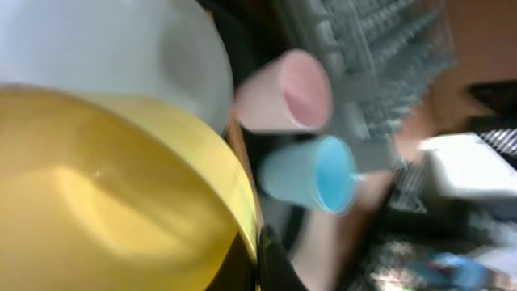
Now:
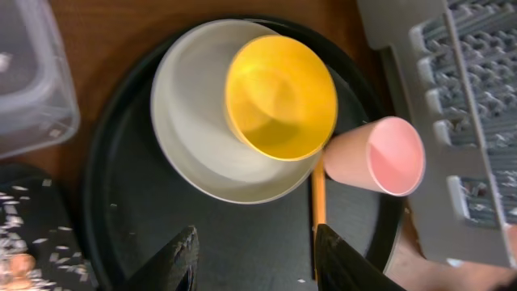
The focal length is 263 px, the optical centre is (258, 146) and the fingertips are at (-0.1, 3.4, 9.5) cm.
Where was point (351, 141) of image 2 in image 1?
[260, 83]
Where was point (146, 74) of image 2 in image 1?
out of view
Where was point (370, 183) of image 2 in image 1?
[287, 123]
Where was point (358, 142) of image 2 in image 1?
[267, 83]
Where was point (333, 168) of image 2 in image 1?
[248, 118]
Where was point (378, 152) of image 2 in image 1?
[287, 90]
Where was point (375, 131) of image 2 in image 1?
[282, 67]
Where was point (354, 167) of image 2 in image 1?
[268, 110]
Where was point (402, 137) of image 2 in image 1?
[306, 70]
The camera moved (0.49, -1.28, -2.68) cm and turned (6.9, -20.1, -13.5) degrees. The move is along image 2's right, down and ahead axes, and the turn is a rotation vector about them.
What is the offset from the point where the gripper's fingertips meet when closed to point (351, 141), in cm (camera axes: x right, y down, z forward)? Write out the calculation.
In image 1: (260, 83)
Lens distortion: small
Without the rotation = (260, 83) rotated by (-6.9, 20.1, 13.5) degrees = (367, 126)
Parallax in x = 367 - 351 = 16 px
Pixels from centre = 367 - 258 = 109 px
Depth = (focal length * move right - pixels from centre * move ahead) / parallax = (263 * 0.49 - 109 * (-2.68)) / 16 = (128.87 - (-292.12)) / 16 = 420.99 / 16 = 26.3 cm
Right of the camera = (x - centre x) * depth / focal length = (351 - 258) * 26.3 / 263 = 9.3 cm
Down from the camera = (y - centre y) * depth / focal length = (141 - 146) * 26.3 / 263 = -0.5 cm
Offset = (right, down, depth) - fingertips = (9.3, -0.5, 26.3) - (-0.1, 3.4, 9.5) = (9.4, -3.9, 16.8) cm
Between the fingers? no
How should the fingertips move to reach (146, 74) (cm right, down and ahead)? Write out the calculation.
In image 1: out of view, so can't triangulate
Depth by eye ≈ 24.4 cm
Right of the camera = (x - centre x) * depth / focal length = (146 - 258) * 24.4 / 263 = -10.4 cm
Down from the camera = (y - centre y) * depth / focal length = (74 - 146) * 24.4 / 263 = -6.7 cm
Offset = (right, down, depth) - fingertips = (-10.4, -6.7, 24.4) - (-0.1, 3.4, 9.5) = (-10.3, -10.1, 14.9) cm
Between the fingers? no
